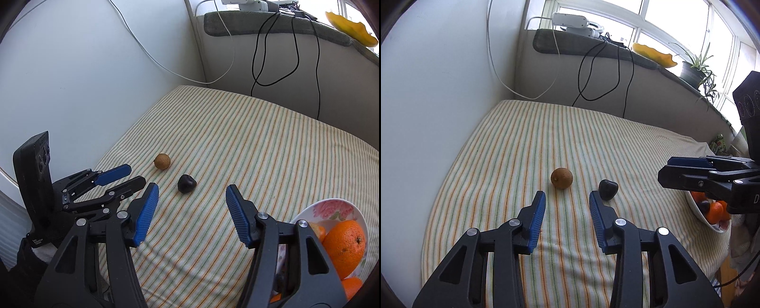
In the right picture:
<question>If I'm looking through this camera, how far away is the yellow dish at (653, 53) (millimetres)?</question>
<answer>The yellow dish at (653, 53) appears at a camera distance of 352 millimetres.</answer>
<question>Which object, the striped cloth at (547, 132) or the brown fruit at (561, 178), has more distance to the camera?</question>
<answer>Ranking the striped cloth at (547, 132) and the brown fruit at (561, 178) by depth, the farther comes out as the striped cloth.</answer>
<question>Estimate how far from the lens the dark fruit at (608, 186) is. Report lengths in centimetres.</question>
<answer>The z-distance from the camera to the dark fruit at (608, 186) is 16.7 centimetres.</answer>
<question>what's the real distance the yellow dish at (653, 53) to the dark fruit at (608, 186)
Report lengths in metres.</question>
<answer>Going straight from the yellow dish at (653, 53) to the dark fruit at (608, 186) covers 0.520 metres.</answer>
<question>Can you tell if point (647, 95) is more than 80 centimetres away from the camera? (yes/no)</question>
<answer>No</answer>
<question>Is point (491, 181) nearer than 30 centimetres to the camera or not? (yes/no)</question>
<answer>Yes</answer>
